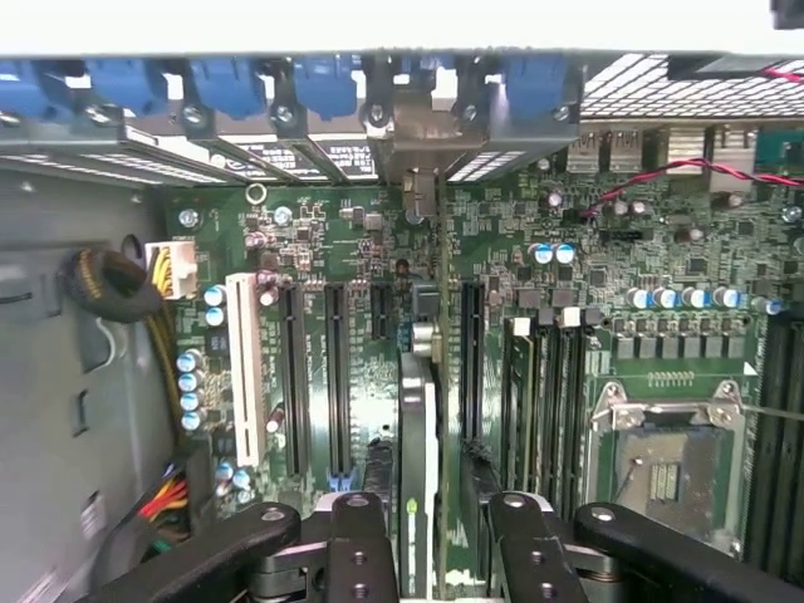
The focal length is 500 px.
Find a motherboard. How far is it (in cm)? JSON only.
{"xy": [596, 342], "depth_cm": 22.9}
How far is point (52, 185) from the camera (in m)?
0.16
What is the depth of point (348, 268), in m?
0.22
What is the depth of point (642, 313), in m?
0.23
